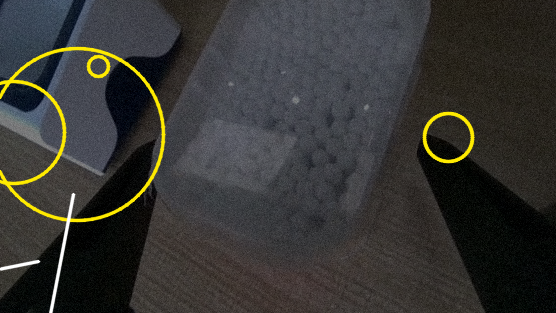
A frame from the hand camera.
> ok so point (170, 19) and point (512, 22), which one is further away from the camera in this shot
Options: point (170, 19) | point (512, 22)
point (170, 19)
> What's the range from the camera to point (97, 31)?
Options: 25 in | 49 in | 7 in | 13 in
7 in
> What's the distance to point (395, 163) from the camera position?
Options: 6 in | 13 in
6 in
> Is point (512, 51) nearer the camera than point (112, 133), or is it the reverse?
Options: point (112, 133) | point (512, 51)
point (512, 51)
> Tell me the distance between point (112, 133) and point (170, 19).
3 in
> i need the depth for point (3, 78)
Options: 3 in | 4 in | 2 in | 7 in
7 in
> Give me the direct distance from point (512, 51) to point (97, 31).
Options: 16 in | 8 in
8 in
